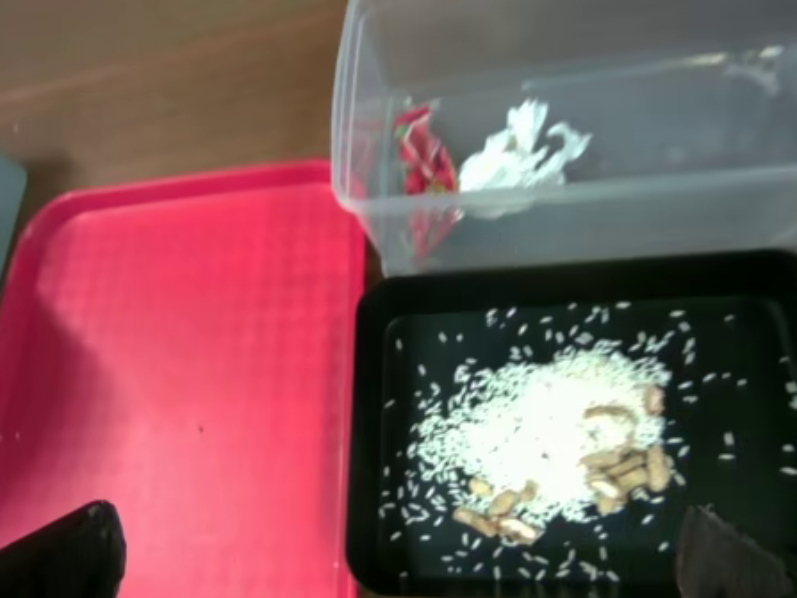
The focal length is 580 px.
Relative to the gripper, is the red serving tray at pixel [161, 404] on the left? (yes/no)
Yes.
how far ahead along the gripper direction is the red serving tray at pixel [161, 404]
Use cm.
27.5 cm from the fingertips.
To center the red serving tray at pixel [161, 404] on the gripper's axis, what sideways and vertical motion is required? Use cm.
It's 17.1 cm to the left and 15.4 cm down.
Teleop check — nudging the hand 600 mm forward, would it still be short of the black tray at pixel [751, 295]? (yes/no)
No.
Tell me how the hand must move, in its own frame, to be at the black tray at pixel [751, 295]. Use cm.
In the end effector's own frame, reaching the black tray at pixel [751, 295] takes a move of 21.8 cm to the right, 6.4 cm down and 26.2 cm forward.
